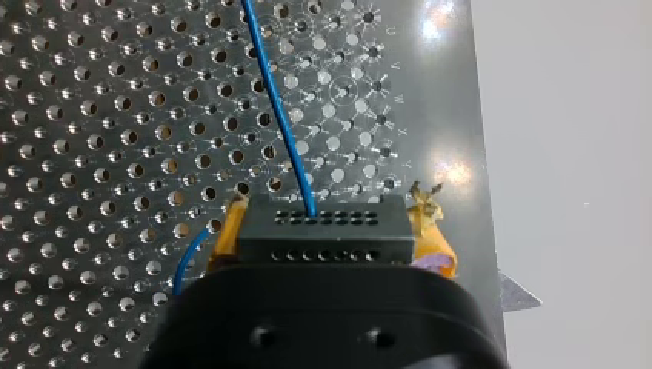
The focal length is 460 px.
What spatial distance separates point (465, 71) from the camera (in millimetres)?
301

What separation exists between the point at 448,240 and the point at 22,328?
278 mm

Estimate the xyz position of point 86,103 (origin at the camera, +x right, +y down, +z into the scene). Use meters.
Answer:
(-0.146, -0.057, 0.281)

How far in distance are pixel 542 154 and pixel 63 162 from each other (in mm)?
310

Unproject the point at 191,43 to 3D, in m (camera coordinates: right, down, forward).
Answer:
(-0.083, -0.093, 0.281)

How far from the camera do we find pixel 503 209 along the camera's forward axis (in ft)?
1.044

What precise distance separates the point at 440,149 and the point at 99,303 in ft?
0.799

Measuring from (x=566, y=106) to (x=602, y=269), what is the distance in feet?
0.387

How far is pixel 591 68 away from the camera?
1.029 feet

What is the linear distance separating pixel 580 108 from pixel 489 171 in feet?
0.248

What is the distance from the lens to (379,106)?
0.972ft

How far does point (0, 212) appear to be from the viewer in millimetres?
283

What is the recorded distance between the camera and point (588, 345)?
0.333 metres

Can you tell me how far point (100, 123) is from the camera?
0.284 m

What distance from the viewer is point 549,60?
12.25 inches

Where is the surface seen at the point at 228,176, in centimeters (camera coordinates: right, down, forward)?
(-6.3, -1.4, 29.5)

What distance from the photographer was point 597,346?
1.097 ft

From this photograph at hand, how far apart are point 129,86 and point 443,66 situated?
7.71 inches
